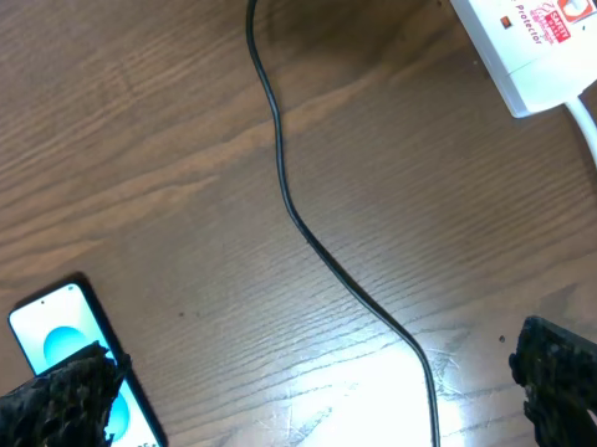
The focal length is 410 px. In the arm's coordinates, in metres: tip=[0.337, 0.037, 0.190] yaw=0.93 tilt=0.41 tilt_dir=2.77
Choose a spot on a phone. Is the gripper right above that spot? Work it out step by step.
Phone: pixel (57, 318)
Going straight down, the gripper lands at: (332, 261)
Gap right in the picture ≈ -0.214 m
Gap up in the picture ≈ -0.048 m
Picture right, in the arm's axes = (cos(yaw), sin(yaw)) = (cos(0.93), sin(0.93)) = (0.598, 0.802)
Picture up, in the arm's axes = (-sin(yaw), cos(yaw)) = (-0.802, 0.598)
Move = gap right × picture right + gap up × picture up = -0.214 × (0.598, 0.802) + (-0.048) × (-0.802, 0.598) = (-0.089, -0.200) m
Target = tip + move = (0.337, 0.037) + (-0.089, -0.200) = (0.248, -0.163) m
Length of the move = √((-0.089)² + (-0.200)²) = 0.219 m
Lined up (within 0.02 m)? 0.219 ≥ 0.02, so no
